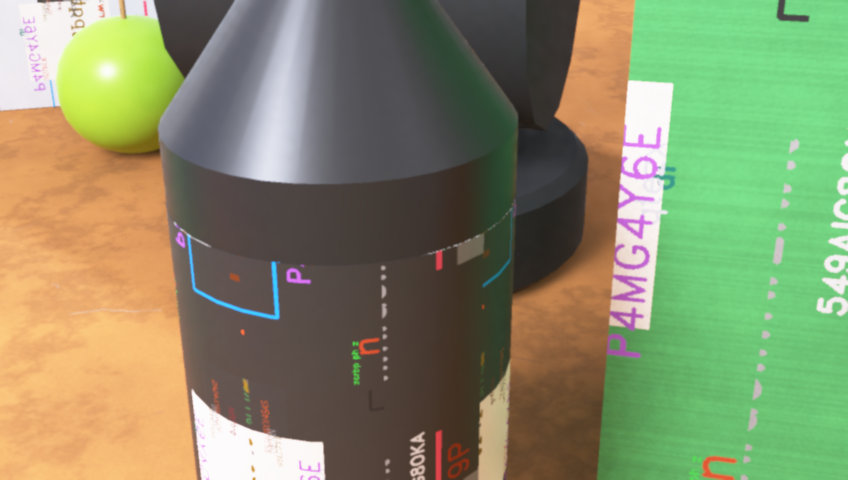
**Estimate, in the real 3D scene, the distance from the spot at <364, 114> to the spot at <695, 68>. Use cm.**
7.3 centimetres or so.

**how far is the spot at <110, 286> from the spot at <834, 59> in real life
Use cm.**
I'd say 25.2 centimetres.

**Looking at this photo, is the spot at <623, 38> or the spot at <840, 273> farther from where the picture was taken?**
It would be the spot at <623, 38>.

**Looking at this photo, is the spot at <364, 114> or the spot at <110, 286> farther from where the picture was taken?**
The spot at <110, 286>, by depth.

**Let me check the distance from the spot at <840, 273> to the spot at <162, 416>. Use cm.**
The distance is about 18.1 centimetres.

